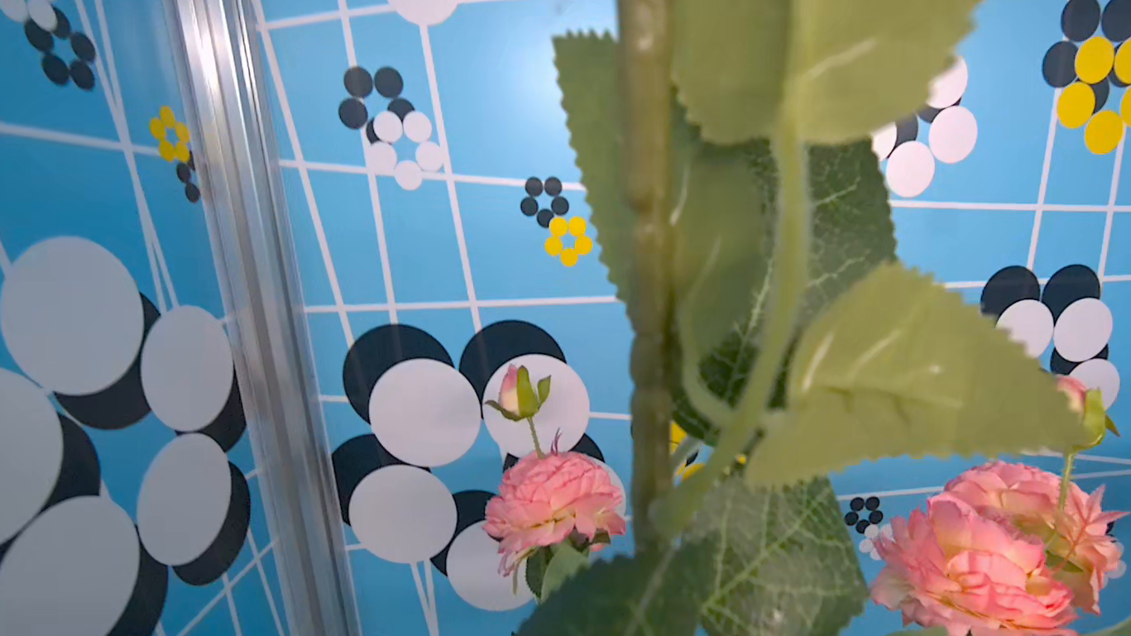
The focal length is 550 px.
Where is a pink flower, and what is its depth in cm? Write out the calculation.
Location: (964, 577)
Opposite edges: (950, 635), (1008, 524)
Size in the image = sqrt((1008 - 950)^2 + (635 - 524)^2) = 125 px
Actual size: about 4.9 cm
Depth = focal length * actual size / size in the image = 550 * 4.9 / 125 = 21.6 cm
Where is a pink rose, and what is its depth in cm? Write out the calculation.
Location: (561, 498)
Opposite edges: (539, 456), (561, 541)
Size in the image = sqrt((561 - 539)^2 + (541 - 456)^2) = 88 px
Actual size: about 4.6 cm
Depth = focal length * actual size / size in the image = 550 * 4.6 / 88 = 28.8 cm
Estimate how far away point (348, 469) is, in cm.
48.5
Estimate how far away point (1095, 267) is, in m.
0.50
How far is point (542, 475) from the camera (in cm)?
30.8
